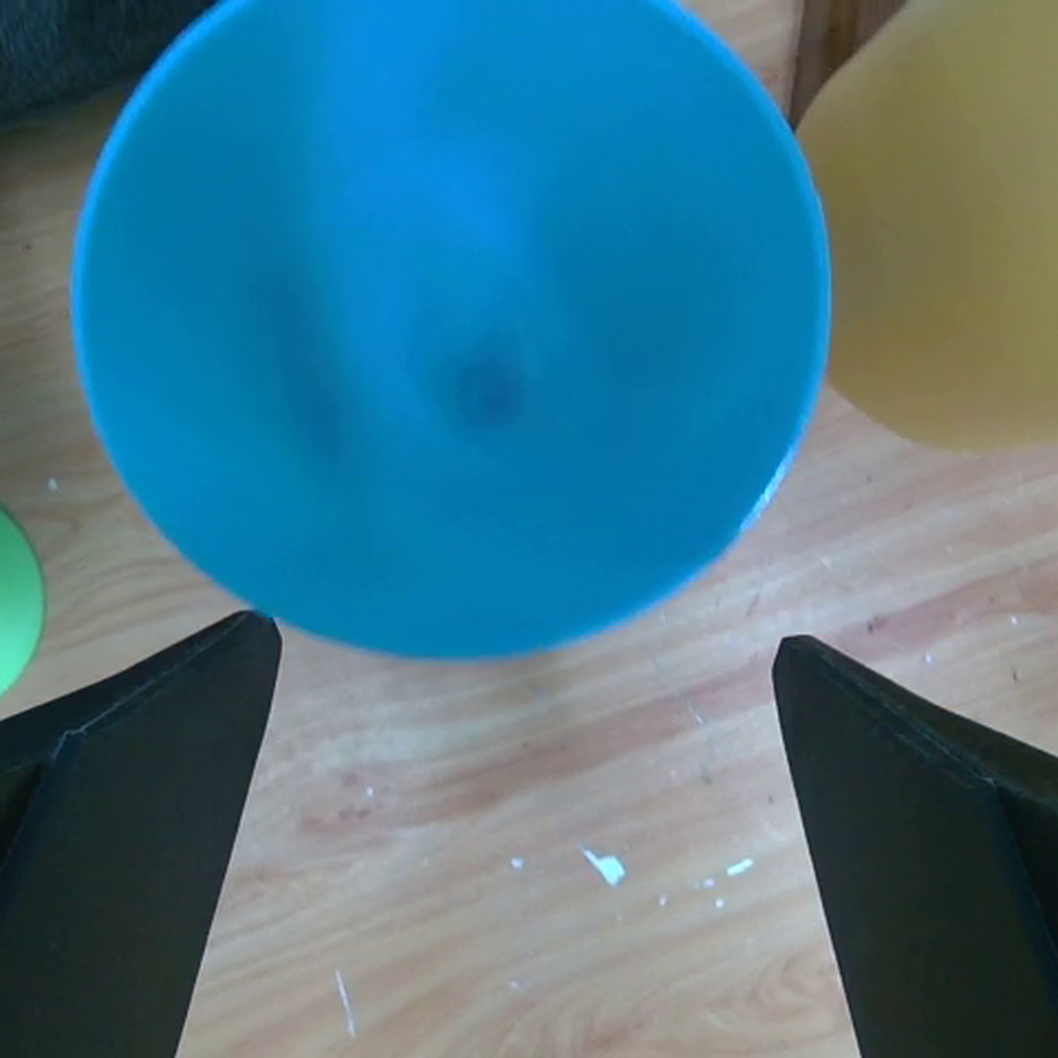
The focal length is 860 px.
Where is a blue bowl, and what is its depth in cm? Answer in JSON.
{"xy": [452, 281], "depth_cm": 14.3}
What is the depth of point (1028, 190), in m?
0.10
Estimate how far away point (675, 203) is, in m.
0.11
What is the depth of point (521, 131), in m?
0.12
